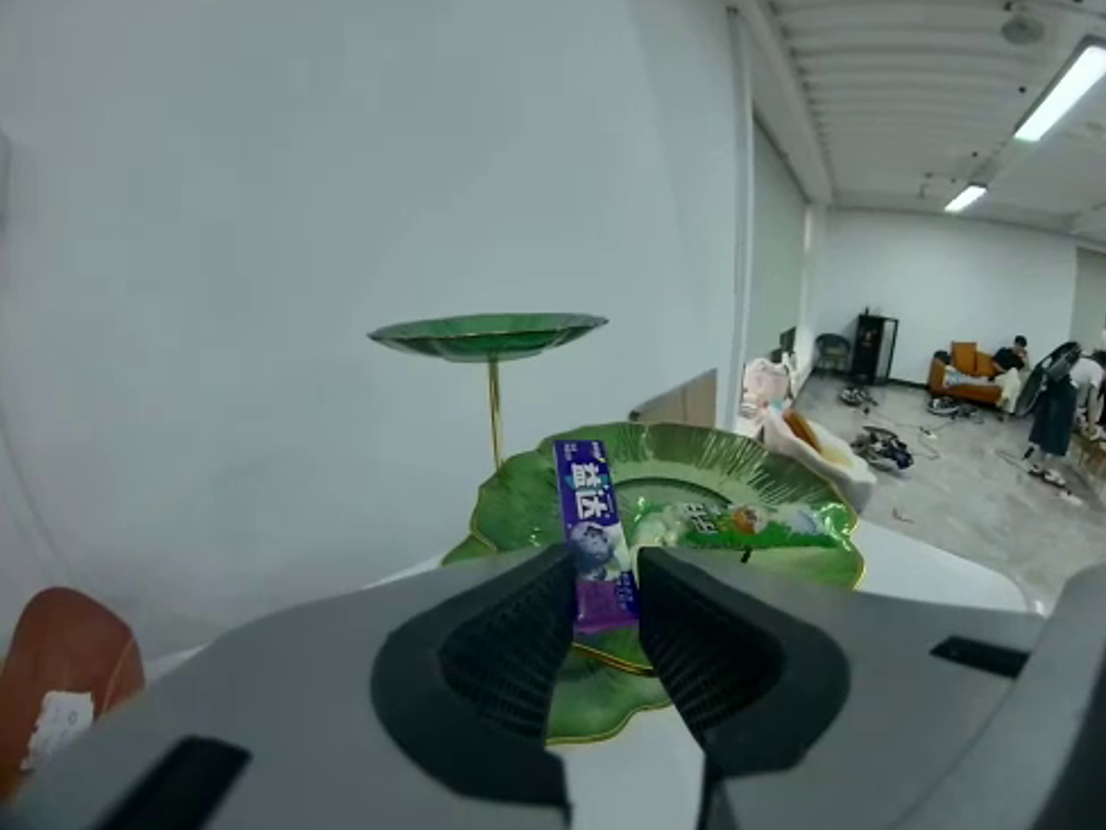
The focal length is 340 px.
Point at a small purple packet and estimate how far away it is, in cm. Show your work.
Pixel: (594, 540)
Opposite edges: (566, 538), (622, 531)
Apparent size = √((622 − 566)² + (538 − 531)²) = 56 px
Real size ≈ 2.1 cm
Depth = focal length × real size / apparent size = 340 × 2.1 / 56 = 12.8 cm
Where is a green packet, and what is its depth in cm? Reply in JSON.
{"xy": [660, 524], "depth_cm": 16.5}
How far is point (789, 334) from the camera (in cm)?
354.6
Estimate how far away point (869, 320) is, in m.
4.078
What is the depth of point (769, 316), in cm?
274.2
